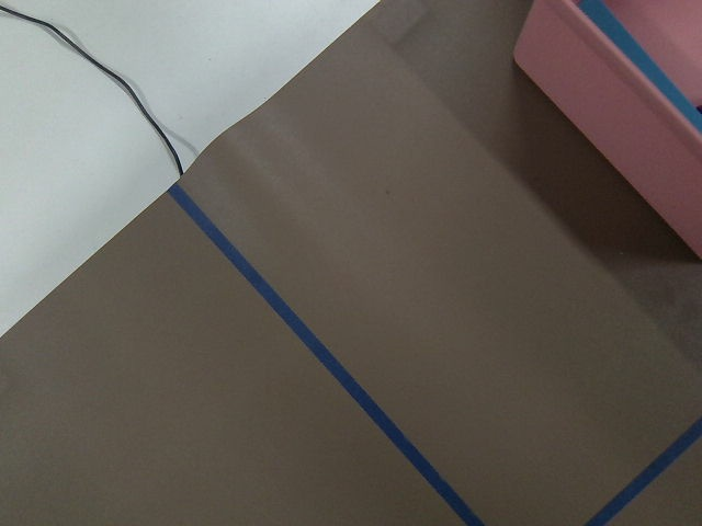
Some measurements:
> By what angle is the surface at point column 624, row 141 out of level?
around 86 degrees
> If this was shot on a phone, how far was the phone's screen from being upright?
around 86 degrees
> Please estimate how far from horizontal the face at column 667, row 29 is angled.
around 0 degrees
